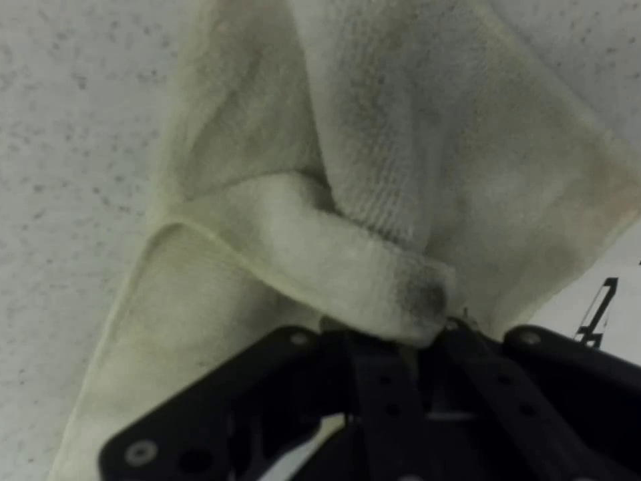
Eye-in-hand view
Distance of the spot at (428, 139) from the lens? 16 cm
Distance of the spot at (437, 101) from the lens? 16 cm
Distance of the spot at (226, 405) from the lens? 10 cm
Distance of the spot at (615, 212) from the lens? 20 cm
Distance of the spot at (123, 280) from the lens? 16 cm
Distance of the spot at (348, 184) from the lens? 14 cm
